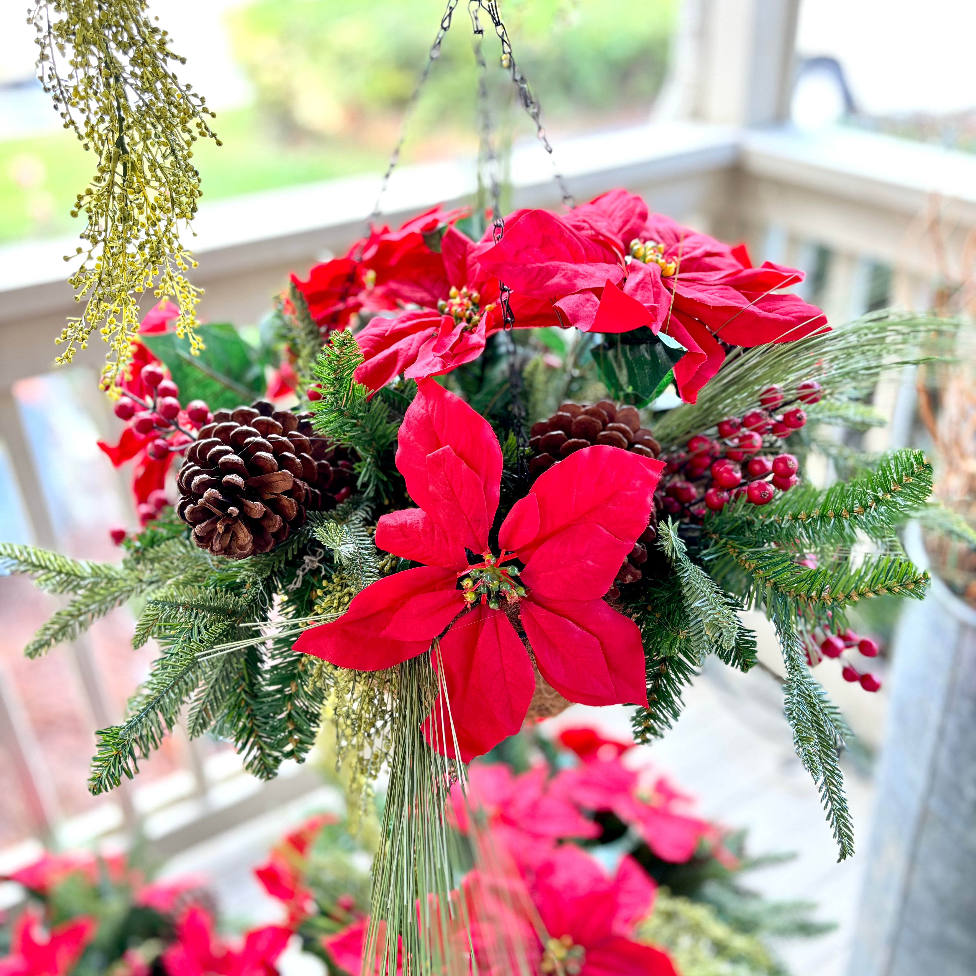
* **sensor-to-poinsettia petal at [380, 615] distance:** 0.640 meters
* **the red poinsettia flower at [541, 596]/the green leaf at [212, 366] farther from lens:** the green leaf
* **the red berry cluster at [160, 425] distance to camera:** 0.755 meters
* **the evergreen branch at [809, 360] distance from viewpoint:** 0.744 meters
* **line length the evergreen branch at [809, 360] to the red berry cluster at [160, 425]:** 0.367 meters
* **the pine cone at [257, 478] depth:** 0.670 meters
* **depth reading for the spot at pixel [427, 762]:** 0.677 meters
